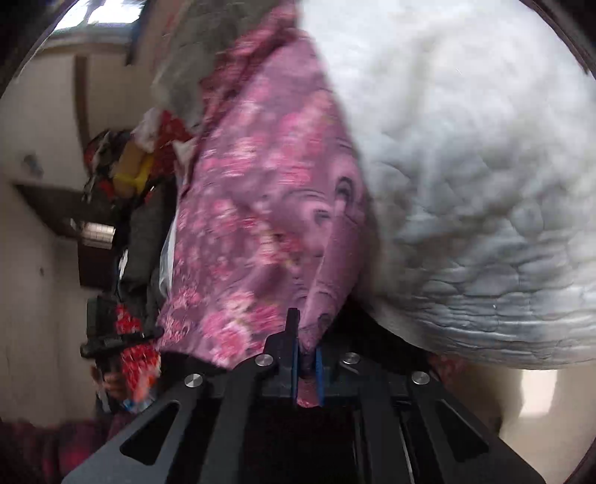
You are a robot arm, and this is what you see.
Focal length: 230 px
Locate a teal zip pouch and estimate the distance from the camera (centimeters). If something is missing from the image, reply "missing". missing
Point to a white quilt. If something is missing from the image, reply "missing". 465,185
